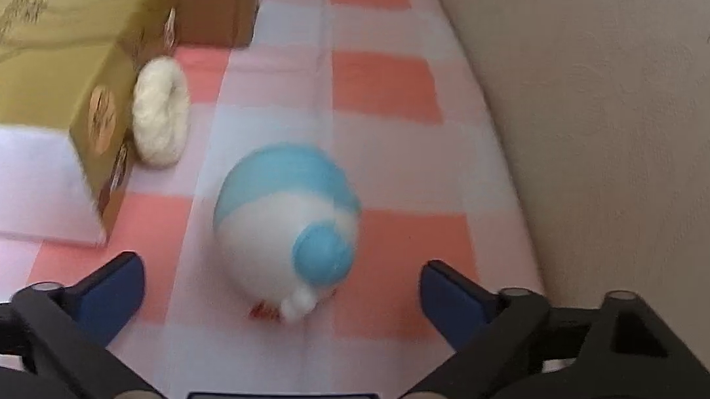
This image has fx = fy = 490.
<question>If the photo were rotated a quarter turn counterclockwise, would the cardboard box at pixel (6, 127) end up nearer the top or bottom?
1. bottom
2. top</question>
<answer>1.</answer>
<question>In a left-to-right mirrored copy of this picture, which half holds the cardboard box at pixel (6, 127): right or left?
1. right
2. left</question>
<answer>1.</answer>
